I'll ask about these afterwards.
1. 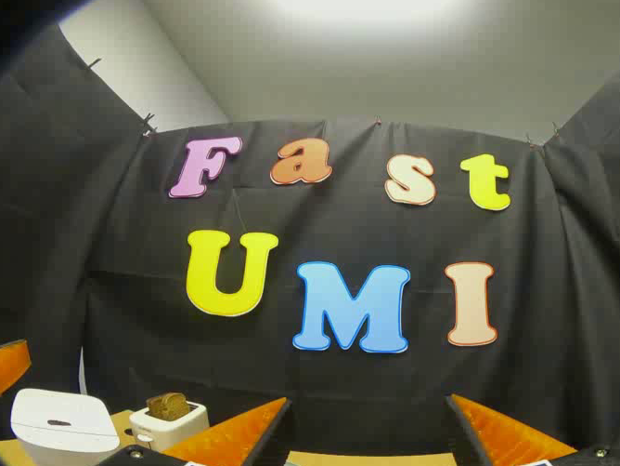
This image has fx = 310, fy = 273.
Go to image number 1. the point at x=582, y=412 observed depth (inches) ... 15.4
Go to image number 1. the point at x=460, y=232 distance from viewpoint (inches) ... 37.0
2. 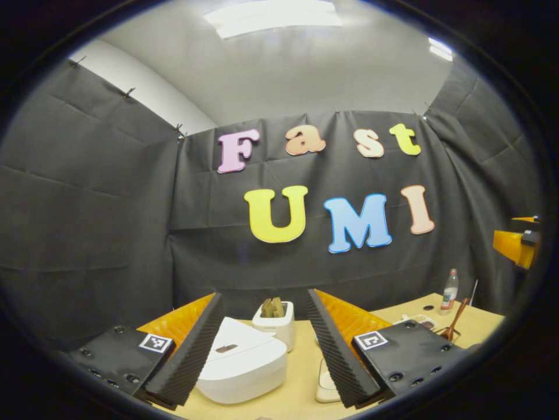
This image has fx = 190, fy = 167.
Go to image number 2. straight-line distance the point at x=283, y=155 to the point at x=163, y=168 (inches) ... 33.9
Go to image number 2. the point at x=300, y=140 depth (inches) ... 44.9
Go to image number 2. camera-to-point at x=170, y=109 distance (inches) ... 73.5
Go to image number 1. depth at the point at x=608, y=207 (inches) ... 23.0
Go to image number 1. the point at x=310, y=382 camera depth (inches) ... 31.5
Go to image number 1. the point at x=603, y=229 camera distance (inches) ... 23.2
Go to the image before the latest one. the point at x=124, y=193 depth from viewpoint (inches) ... 46.0
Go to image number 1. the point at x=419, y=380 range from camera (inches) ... 29.0
